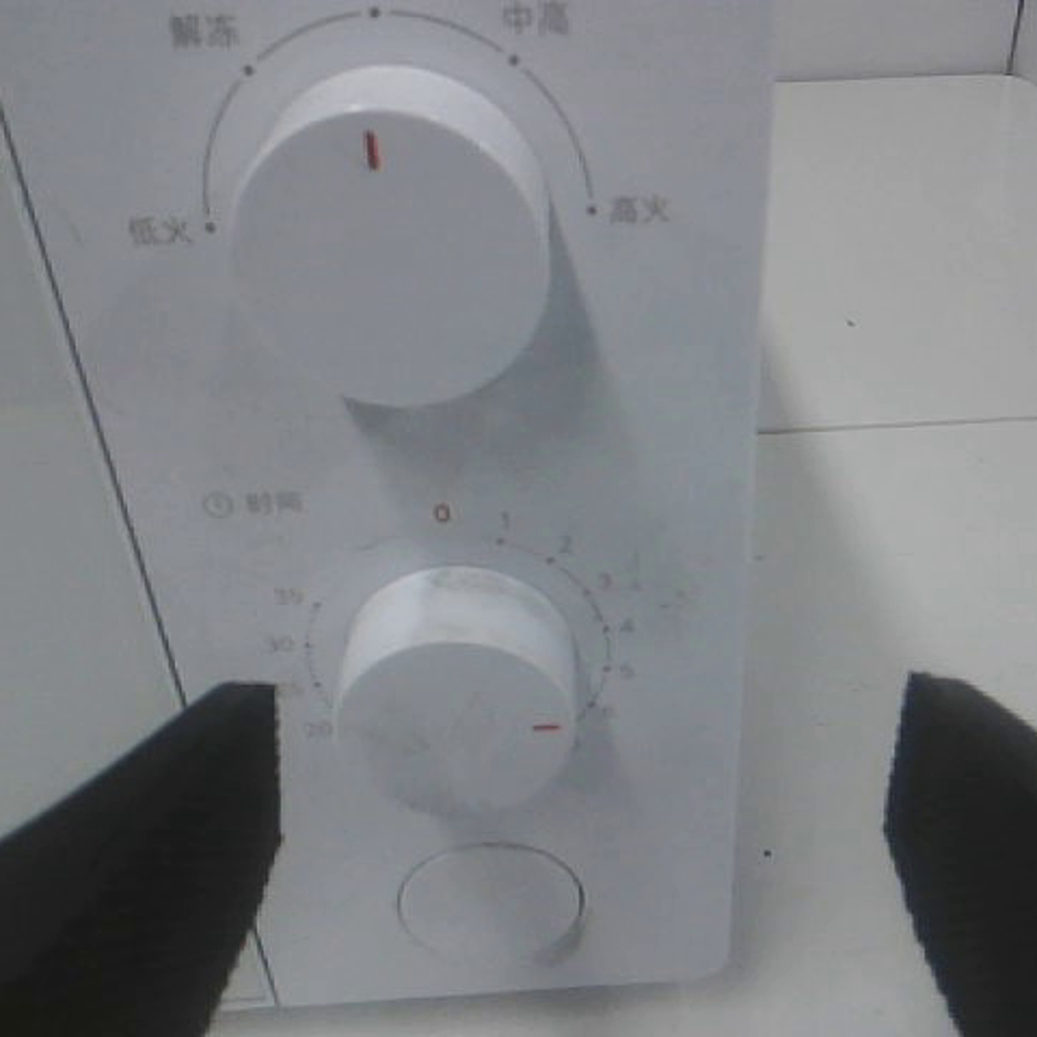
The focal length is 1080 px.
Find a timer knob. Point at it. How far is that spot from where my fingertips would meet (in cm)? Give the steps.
Where the fingertips would meet: at (586, 757), depth ≈ 12.0 cm
Timer knob: at (459, 670), depth ≈ 15.7 cm
Ahead = object depth - fingertip depth = 15.7 - 12.0 = 3.7 cm
Right of the fingertips ≈ -1.8 cm
Down from the fingertips ≈ -0.3 cm
Straight-line distance = √(ahead² + right² + down²) = √(3.7² + (-1.8)² + (-0.3)²) = 4.1 cm
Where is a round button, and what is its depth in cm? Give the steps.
Position in the image: (487, 906)
Edges: (398, 905), (582, 905)
Span in the image = 582 - 398 = 184 px
True span ≈ 3.5 cm
Distance = focal length · true span / span in the image = 1080 · 3.5 / 184 = 20.5 cm
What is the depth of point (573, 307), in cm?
14.5
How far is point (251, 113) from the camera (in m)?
0.131
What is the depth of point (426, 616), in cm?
15.8
